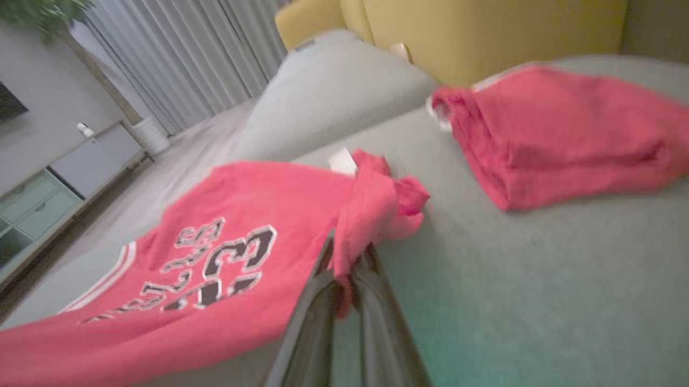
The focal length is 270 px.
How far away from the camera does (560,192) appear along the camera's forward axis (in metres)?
0.17

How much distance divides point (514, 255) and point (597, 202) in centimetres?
6.7

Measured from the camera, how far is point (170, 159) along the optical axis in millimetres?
2594

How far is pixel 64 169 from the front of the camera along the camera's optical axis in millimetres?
1891

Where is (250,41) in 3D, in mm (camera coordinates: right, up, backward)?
(-1151, 2108, -3174)

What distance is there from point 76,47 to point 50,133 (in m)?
1.02

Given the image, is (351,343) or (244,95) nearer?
(351,343)

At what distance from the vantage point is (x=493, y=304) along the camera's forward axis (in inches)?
5.76

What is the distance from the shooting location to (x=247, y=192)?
0.955 feet

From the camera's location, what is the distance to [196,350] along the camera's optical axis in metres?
0.14

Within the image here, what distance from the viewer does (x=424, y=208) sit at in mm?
214

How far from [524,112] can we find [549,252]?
104 mm

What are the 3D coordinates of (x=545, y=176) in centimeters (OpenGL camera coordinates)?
(13.4, 2.6, -17.5)

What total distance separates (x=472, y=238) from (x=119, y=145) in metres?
3.24

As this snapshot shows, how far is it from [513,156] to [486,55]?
1.391ft

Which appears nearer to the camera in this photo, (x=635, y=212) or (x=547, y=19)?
(x=635, y=212)

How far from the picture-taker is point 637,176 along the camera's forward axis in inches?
6.11

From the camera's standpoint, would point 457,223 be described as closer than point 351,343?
No

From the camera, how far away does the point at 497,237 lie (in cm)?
17.3

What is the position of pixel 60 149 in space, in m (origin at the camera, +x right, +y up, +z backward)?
(-2.512, 0.584, -2.229)

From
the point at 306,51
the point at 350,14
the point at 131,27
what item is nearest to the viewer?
the point at 306,51

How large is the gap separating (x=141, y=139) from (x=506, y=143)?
349.9cm

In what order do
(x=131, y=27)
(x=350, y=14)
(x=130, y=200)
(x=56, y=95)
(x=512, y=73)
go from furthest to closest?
(x=131, y=27) → (x=56, y=95) → (x=130, y=200) → (x=350, y=14) → (x=512, y=73)
